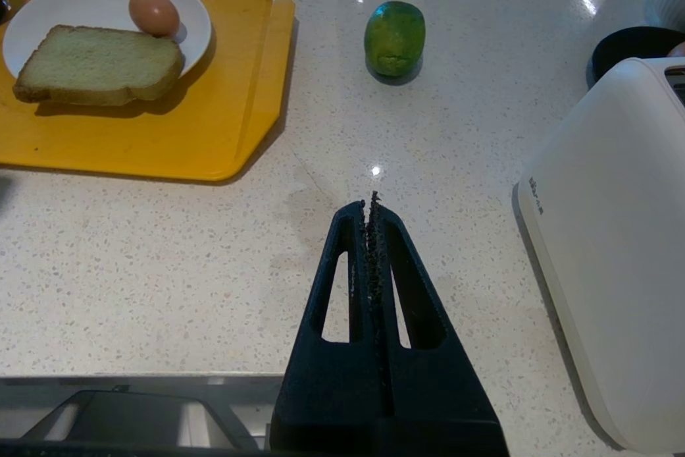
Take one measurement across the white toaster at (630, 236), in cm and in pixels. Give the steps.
Real span ≈ 24.7 cm
Edge pixels: (630, 57), (630, 448)
Span in pixels = 448 - 57 = 391 px
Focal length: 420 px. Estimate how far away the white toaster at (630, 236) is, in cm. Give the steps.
Depth = focal length × real span / span in pixels = 420 × 24.7 / 391 = 26.5 cm
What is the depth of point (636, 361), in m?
0.25
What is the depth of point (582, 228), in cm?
29.5
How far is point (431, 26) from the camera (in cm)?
50.7
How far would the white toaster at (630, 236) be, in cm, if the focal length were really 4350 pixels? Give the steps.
Depth = focal length × real span / span in pixels = 4350 × 24.7 / 391 = 274.8 cm
